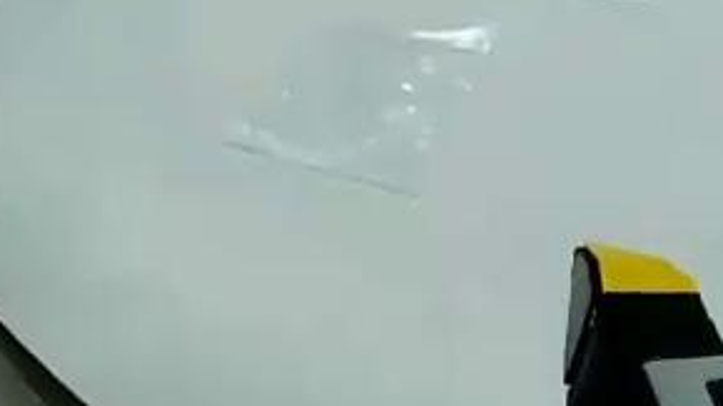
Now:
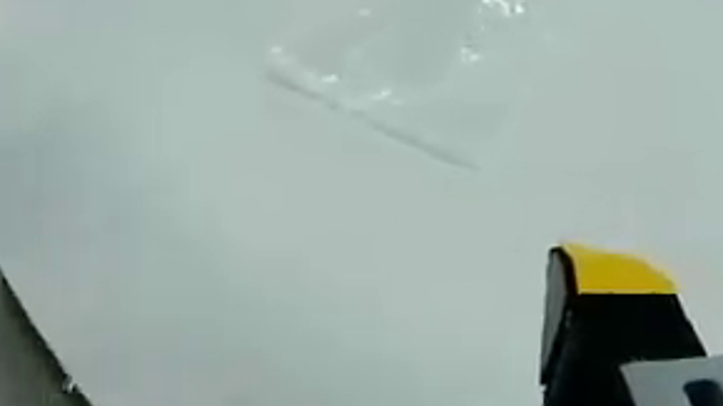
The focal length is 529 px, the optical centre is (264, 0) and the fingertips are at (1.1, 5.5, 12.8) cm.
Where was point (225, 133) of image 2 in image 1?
[193, 193]
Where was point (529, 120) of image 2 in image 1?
[463, 154]
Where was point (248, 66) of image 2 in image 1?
[204, 136]
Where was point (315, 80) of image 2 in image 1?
[265, 142]
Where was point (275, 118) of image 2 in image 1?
[235, 176]
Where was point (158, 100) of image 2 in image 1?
[129, 171]
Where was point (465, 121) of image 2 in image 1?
[408, 165]
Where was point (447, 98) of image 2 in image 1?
[389, 147]
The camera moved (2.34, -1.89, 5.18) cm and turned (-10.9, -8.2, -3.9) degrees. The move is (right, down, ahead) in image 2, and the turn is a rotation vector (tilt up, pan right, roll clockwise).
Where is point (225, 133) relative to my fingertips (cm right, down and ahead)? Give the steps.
Same point in image 1: (193, 193)
Lens distortion: too large to triangulate
Depth ≈ 33.3 cm
Right of the camera ≈ -2.5 cm
Down from the camera ≈ 8.6 cm
From the fingertips = (right, down, depth) - fingertips = (-2.5, 8.6, 33.3) - (1.1, 5.5, 12.8) = (-3.6, 3.1, 20.5) cm
Would the fingertips close on that exact spot? no
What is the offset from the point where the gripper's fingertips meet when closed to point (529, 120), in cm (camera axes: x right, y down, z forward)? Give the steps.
Same point in image 1: (463, 154)
Lens distortion: large, but it has little effect on this depth
Without the rotation = (463, 154) rotated by (10.9, 8.2, 3.9) degrees = (537, 72)
Parallax in y = 72 - 120 = -48 px
Pixels from centre = 72 - 0 = 72 px
Depth = (focal length * move down - pixels from centre * move ahead) / parallax = (529 * (-1.89) - 72 * 5.18) / (-48) = (-999.81 - 372.96) / (-48) = -1372.77 / (-48) = 28.6 cm
Right of the camera ≈ 16.1 cm
Down from the camera ≈ 7.3 cm
From the fingertips = (right, down, depth) - fingertips = (16.1, 7.3, 28.6) - (1.1, 5.5, 12.8) = (15.0, 1.8, 15.8) cm
Would the fingertips close on that exact spot? no
